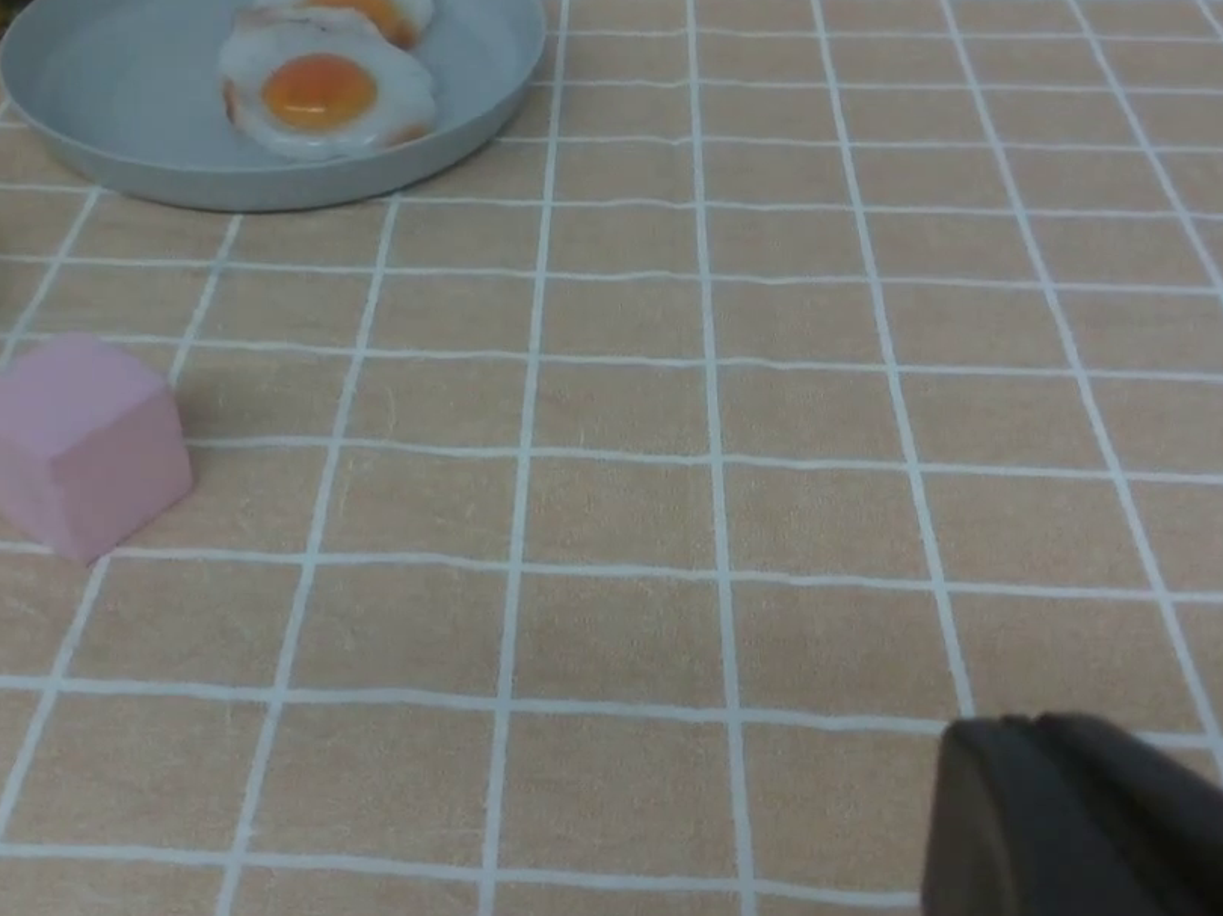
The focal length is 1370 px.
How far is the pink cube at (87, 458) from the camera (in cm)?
31.8
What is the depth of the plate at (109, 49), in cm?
46.0
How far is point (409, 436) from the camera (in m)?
0.350
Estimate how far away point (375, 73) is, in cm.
46.7
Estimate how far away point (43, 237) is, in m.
0.421
